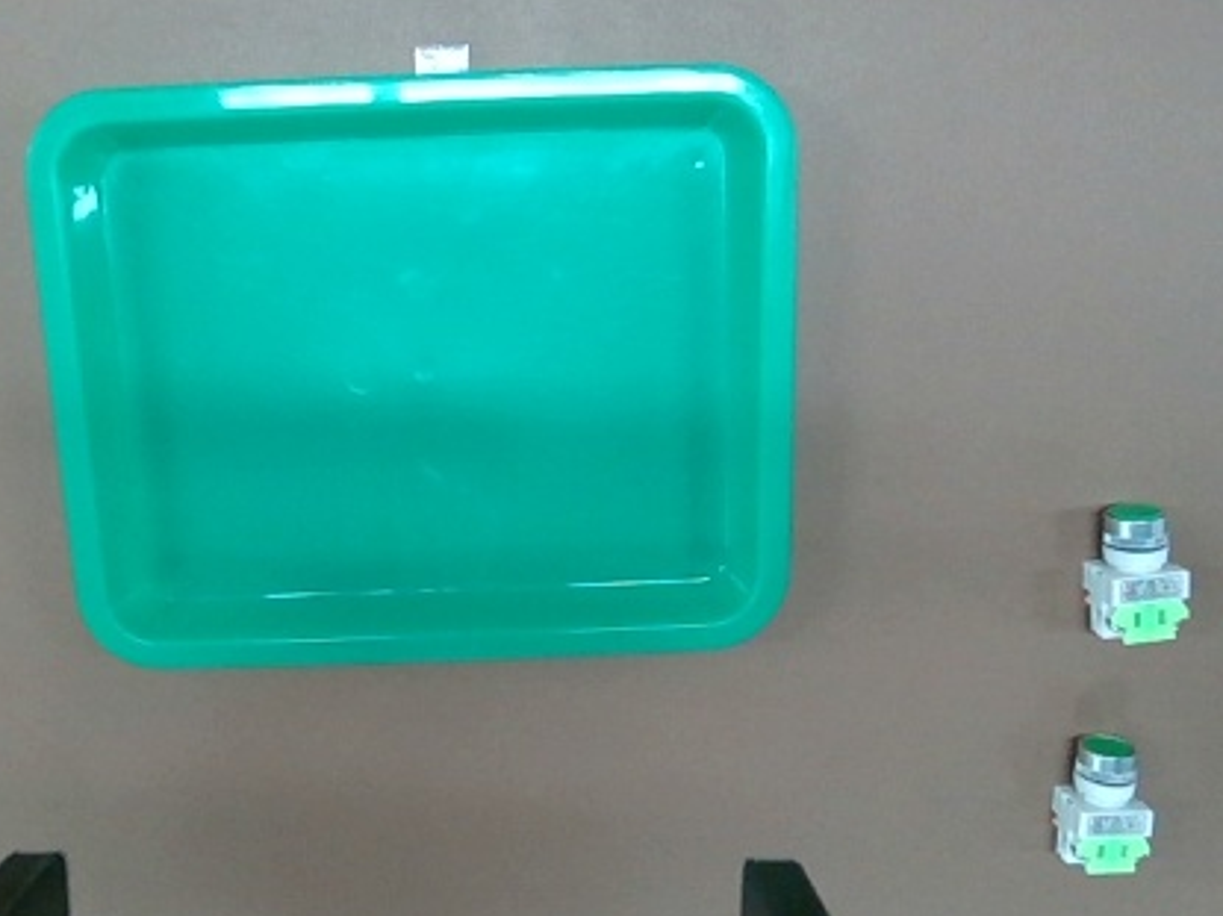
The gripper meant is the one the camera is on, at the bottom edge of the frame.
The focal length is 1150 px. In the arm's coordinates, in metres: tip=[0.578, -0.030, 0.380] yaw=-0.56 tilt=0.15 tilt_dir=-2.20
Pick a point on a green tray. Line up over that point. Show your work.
Green tray: at (422, 351)
Where the gripper would land: (466, 387)
Error right in the image ≈ -0.021 m
Error up in the image ≈ 0.018 m
Image right, in the arm's axes = (cos(yaw), sin(yaw)) = (cos(-0.56), sin(-0.56)) = (0.847, -0.531)
Image up, in the arm's axes = (-sin(yaw), cos(yaw)) = (0.531, 0.847)
Move = error right · image right + error up · image up = -0.021 · (0.847, -0.531) + 0.018 · (0.531, 0.847) = (-0.008, 0.026) m
Goal = tip + move = (0.578, -0.030) + (-0.008, 0.026) = (0.570, -0.004) m
Length of the move = √((-0.008)² + 0.026²) = 0.027 m
Lined up already (within 0.02 m)? 0.027 ≥ 0.02, so no
